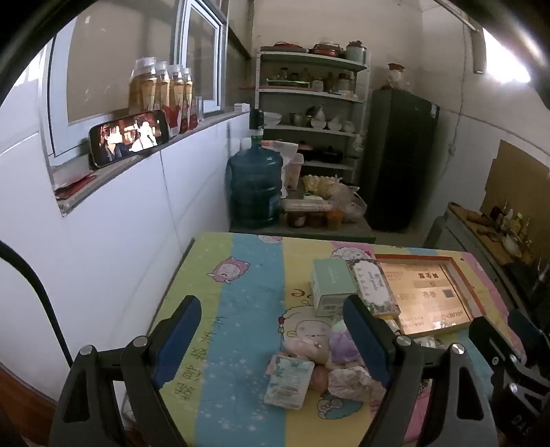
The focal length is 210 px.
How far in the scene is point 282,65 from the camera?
1.559 metres

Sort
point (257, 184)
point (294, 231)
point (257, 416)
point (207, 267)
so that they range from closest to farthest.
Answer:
1. point (257, 416)
2. point (207, 267)
3. point (257, 184)
4. point (294, 231)

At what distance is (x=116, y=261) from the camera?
253mm

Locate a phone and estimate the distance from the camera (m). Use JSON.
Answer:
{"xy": [129, 138], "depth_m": 0.255}

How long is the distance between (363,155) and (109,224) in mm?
2332

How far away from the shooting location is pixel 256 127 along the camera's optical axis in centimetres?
86.4

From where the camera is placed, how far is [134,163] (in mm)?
277

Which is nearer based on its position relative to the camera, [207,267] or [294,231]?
[207,267]

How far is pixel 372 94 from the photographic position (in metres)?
1.611

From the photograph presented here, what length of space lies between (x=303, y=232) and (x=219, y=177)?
1.670 ft

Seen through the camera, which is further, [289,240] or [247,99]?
[247,99]

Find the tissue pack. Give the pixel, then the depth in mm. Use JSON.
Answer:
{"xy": [289, 382], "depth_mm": 235}

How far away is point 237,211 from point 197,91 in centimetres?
71.5

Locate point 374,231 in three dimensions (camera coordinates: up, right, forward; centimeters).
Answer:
(9.8, 108.1, 207.4)

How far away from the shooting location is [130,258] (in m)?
0.291

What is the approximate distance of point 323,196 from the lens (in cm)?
126.3

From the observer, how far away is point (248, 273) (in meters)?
0.451

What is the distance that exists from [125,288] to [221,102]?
107.1 cm

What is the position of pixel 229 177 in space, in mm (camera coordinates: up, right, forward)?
(304, -212, 976)
